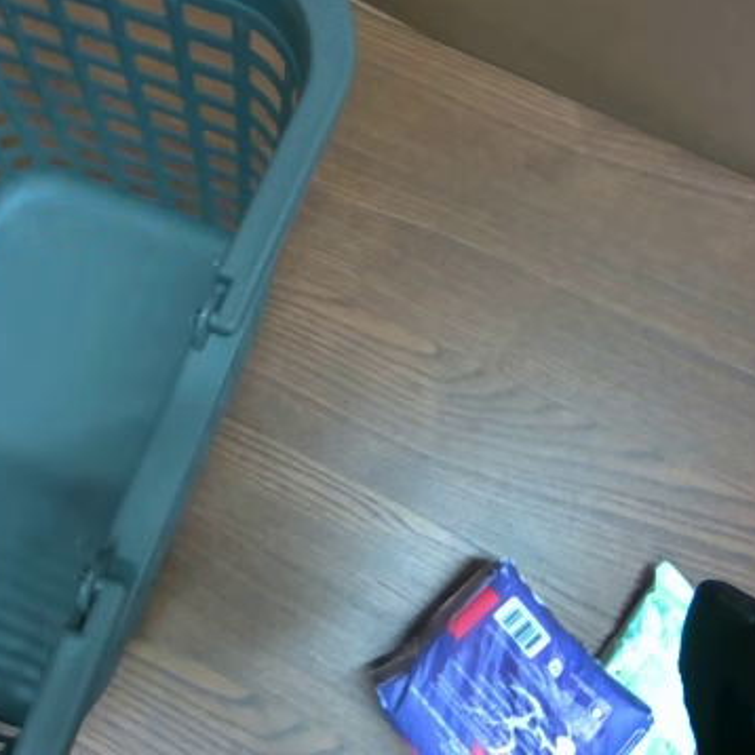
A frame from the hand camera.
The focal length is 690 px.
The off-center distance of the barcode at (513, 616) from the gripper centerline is 12.5 cm right.
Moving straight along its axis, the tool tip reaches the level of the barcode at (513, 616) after 24.6 cm.
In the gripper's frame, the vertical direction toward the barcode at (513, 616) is down.
